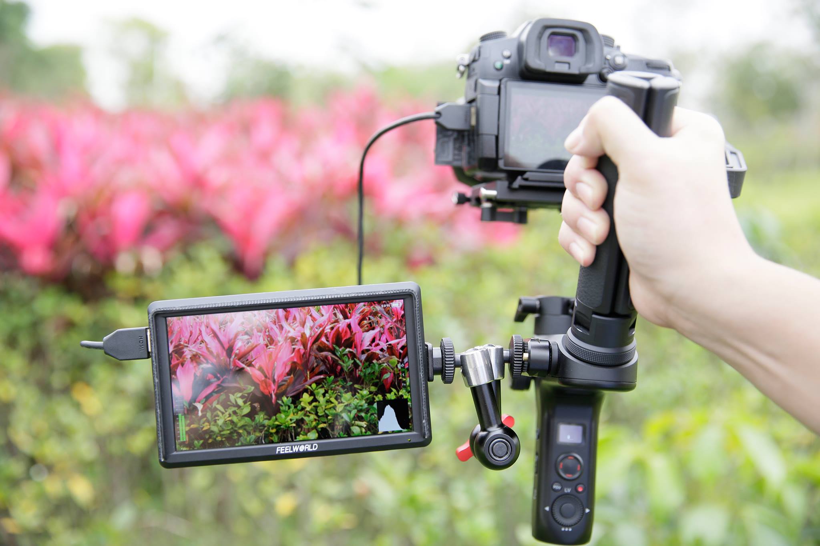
Question: Which is the more faraway one, the camera at (528, 112) or the gimbal handle at (609, 263)?
Answer: The camera is more distant.

Question: distance the point at (205, 383) and the point at (487, 76)
Use mm.
Answer: Close to 266mm.

Question: Distance of the red lever at (466, 445) from the lens? Use mm.
Answer: 429mm or so.

Question: Next: the point at (487, 76) or the black plastic housing at (286, 302), which is closer to the camera?
Answer: That would be the black plastic housing at (286, 302).

Question: please estimate depth for the point at (205, 383)
Use mm.
Answer: Its depth is about 398mm.

